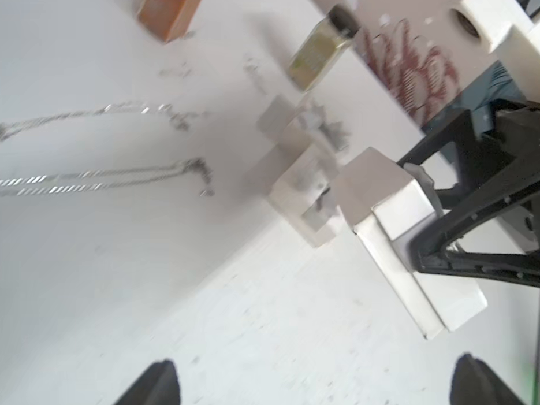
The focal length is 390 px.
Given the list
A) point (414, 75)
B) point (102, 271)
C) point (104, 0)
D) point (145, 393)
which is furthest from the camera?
point (414, 75)

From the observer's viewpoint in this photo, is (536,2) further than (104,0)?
No

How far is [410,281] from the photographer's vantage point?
0.18m

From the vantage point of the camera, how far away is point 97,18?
0.39 m

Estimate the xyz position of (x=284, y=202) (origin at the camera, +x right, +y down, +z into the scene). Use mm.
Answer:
(16, -2, 375)

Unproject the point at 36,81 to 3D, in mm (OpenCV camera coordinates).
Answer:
(-182, -91, 322)

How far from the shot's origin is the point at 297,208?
1.219ft

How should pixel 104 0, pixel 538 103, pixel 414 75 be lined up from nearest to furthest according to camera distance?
pixel 538 103, pixel 104 0, pixel 414 75

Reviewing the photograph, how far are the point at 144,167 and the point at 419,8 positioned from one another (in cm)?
56.2

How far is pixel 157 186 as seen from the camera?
331mm

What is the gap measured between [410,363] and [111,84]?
1.207 feet

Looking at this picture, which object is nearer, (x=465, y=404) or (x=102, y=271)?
(x=465, y=404)

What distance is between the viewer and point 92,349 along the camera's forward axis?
25.5cm

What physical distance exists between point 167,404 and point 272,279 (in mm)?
246

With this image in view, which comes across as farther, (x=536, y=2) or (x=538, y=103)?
(x=538, y=103)

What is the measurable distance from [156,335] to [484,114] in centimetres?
25.2

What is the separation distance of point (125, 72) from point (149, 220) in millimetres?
147

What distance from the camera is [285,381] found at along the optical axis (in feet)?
1.00

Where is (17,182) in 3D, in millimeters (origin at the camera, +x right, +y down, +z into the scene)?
(-165, -15, 279)

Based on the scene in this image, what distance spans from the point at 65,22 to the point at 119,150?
13.7 centimetres

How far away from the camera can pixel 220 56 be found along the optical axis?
0.46 m

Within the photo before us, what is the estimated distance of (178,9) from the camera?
0.39 meters

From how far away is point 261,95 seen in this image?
46.5 cm
